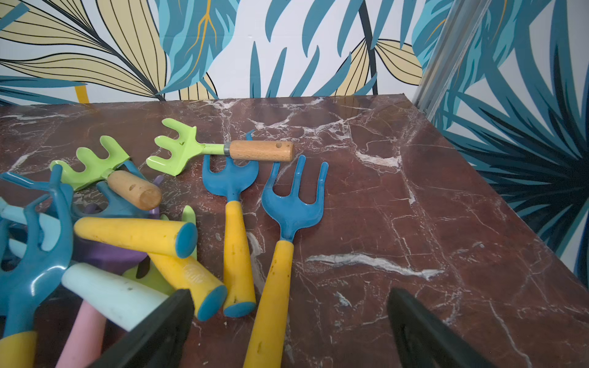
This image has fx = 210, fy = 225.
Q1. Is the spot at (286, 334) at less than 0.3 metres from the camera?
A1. yes

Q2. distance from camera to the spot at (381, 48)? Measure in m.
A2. around 0.382 metres

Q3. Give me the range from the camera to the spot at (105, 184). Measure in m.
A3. around 0.231 metres

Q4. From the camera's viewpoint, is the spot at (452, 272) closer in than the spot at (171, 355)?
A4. no

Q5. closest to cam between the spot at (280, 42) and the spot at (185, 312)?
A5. the spot at (185, 312)

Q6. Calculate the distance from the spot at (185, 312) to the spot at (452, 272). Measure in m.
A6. around 0.231 metres

